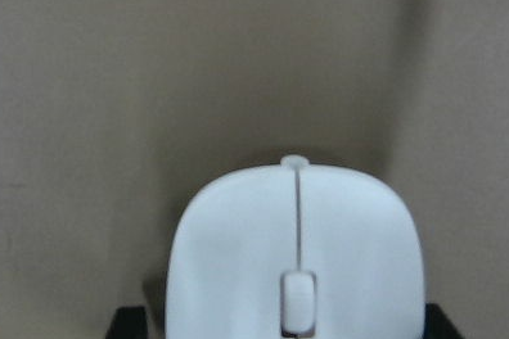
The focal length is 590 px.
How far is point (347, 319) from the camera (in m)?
0.129
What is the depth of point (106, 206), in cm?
14.1
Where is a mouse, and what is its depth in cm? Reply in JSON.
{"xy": [296, 290], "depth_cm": 12.7}
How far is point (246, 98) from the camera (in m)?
0.131
